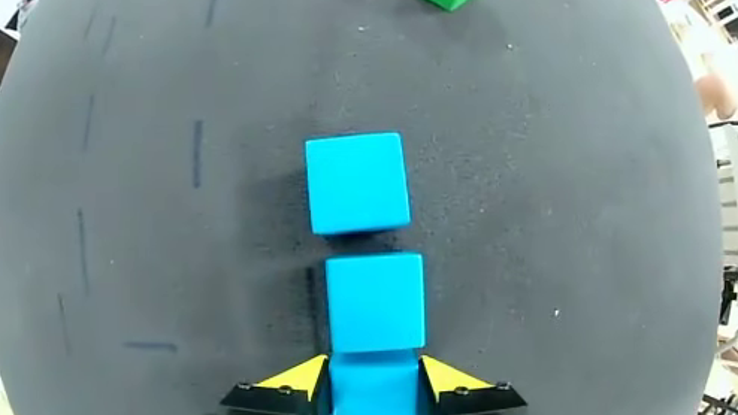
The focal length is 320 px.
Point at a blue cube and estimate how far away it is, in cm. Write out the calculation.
Pixel: (353, 170)
Opposite edges: (308, 188), (405, 178)
Size in pixels = √((405 - 308)² + (188 - 178)²) = 98 px
Real size ≈ 3.0 cm
Distance from the camera = focal length · real size / size in pixels = 320 · 3.0 / 98 = 9.8 cm
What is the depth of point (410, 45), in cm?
12.6
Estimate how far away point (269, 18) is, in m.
0.122
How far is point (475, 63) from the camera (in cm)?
12.7
